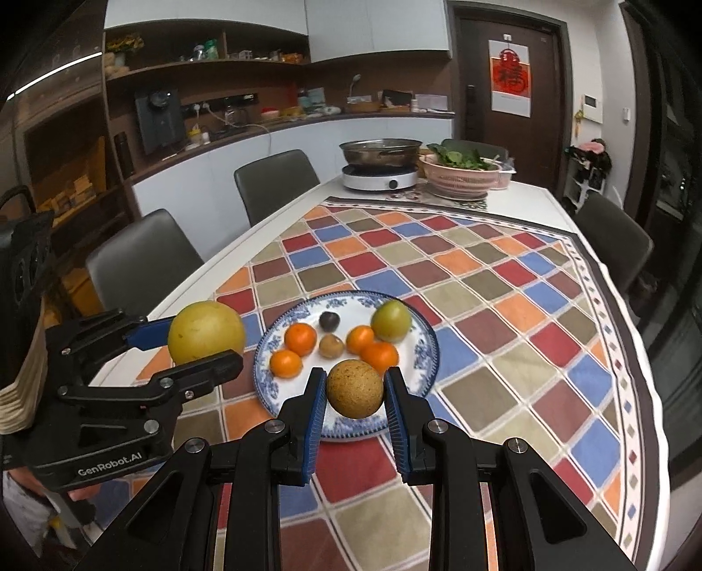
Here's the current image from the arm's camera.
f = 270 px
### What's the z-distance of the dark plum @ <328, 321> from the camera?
It's about 13.4 in away.

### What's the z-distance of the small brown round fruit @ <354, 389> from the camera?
It's about 4.1 in away.

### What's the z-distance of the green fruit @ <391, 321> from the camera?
It's about 11.9 in away.

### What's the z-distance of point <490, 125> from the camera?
It's about 65.2 in away.

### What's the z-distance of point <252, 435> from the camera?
It's about 2.6 in away.

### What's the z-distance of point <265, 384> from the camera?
It's about 11.1 in away.

